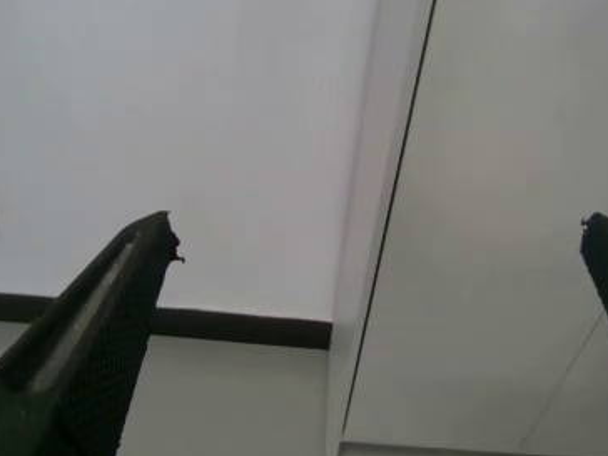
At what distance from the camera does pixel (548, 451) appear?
78.1 cm
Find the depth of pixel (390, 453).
88.2 cm
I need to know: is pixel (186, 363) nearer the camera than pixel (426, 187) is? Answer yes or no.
no
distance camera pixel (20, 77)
77.1 cm
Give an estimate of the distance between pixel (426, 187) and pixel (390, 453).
57.0 cm
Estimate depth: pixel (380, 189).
50.0 cm
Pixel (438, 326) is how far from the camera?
60.4 cm
